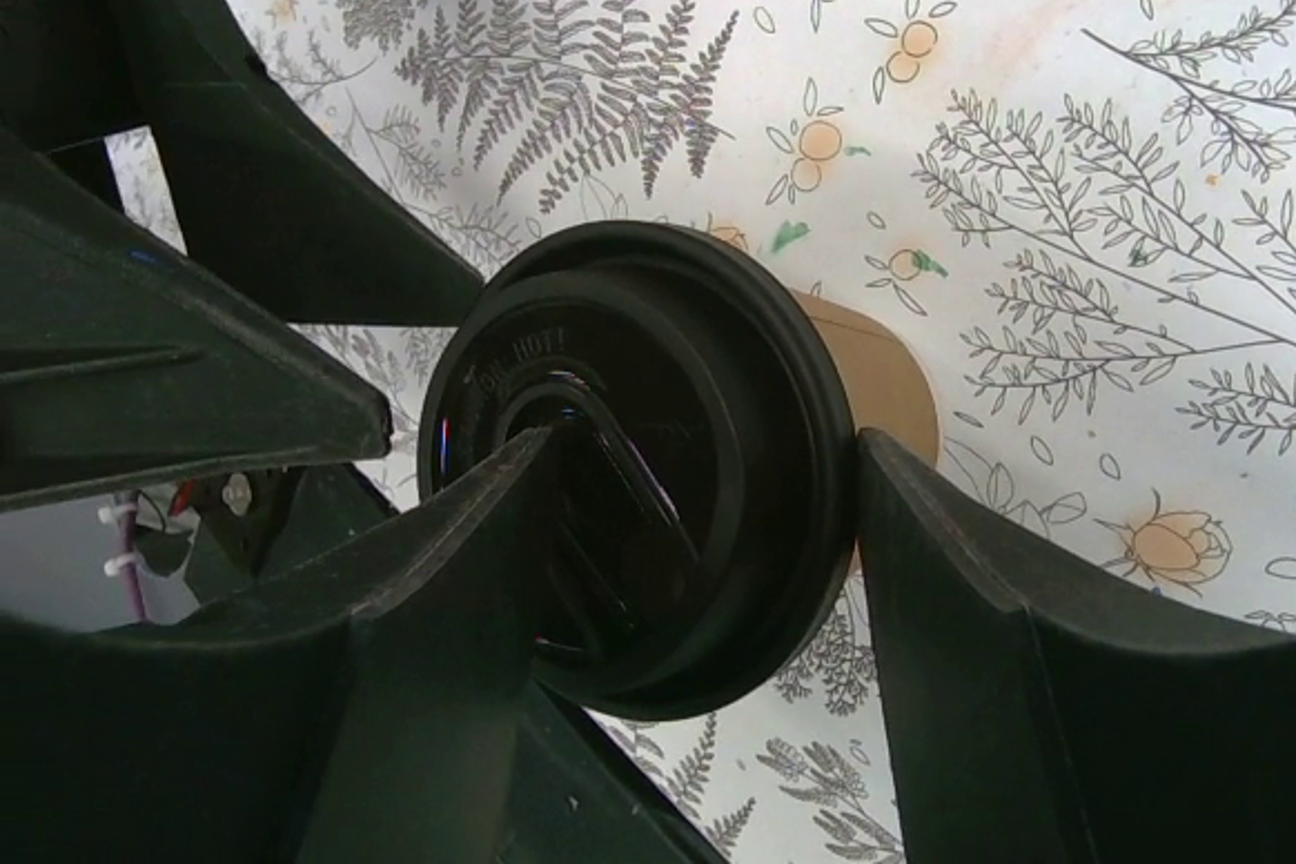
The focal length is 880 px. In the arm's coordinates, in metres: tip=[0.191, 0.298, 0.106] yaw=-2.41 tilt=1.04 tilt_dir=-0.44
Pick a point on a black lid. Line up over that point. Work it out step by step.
Black lid: pixel (684, 384)
Where the gripper would land: (705, 451)
Gap right in the image ≈ 0.007 m, ignoring height (the point only appears left of the landing spot because of the viewpoint)
Gap up in the image ≈ 0.012 m
Image right, in the arm's axes = (cos(yaw), sin(yaw)) = (cos(-2.41), sin(-2.41)) = (-0.744, -0.668)
Image up, in the arm's axes = (-sin(yaw), cos(yaw)) = (0.668, -0.744)
Move = gap right × image right + gap up × image up = 0.007 × (-0.744, -0.668) + 0.012 × (0.668, -0.744) = (0.003, -0.014) m
Goal = tip + move = (0.191, 0.298) + (0.003, -0.014) = (0.194, 0.284) m
Distance to move = √(0.003² + (-0.014)²) = 0.014 m
Lined up before the move (within 0.02 m)? 0.014 < 0.02, so yes
